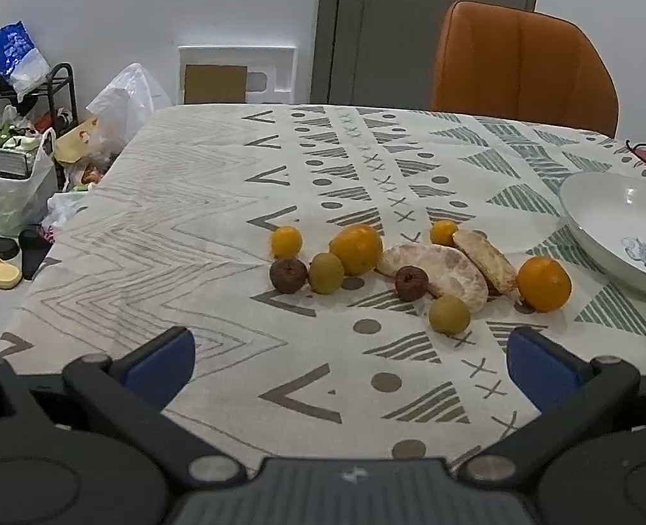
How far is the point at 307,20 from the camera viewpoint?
1613 mm

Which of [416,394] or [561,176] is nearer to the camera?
[416,394]

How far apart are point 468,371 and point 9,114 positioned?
6.233ft

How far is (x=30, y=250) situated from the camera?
1.416 m

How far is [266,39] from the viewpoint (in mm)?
1644

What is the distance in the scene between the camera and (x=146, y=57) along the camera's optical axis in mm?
1631

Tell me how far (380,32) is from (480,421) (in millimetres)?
1712

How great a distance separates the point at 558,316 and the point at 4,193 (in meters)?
1.734

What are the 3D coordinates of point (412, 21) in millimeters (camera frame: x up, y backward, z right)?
(926, -1633, 336)

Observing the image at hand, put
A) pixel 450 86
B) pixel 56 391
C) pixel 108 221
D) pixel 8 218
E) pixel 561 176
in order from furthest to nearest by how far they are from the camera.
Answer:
1. pixel 8 218
2. pixel 450 86
3. pixel 561 176
4. pixel 108 221
5. pixel 56 391

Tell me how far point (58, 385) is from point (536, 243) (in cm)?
40.0

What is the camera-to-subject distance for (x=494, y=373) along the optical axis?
0.280m

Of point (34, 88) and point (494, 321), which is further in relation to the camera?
point (34, 88)

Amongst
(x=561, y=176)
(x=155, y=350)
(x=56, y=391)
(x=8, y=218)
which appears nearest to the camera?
(x=56, y=391)

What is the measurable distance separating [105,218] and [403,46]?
1.622 m

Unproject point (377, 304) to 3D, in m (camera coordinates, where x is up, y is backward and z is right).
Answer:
(-0.029, -0.327, 0.037)

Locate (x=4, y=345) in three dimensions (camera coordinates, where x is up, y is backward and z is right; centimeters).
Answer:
(-5.9, -25.7, -21.0)

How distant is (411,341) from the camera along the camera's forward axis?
0.985ft

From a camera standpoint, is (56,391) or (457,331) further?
(457,331)

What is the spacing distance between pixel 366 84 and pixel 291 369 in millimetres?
1702

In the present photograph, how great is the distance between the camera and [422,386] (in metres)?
0.270

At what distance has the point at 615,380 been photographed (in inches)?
3.07

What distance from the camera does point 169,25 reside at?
1.569m
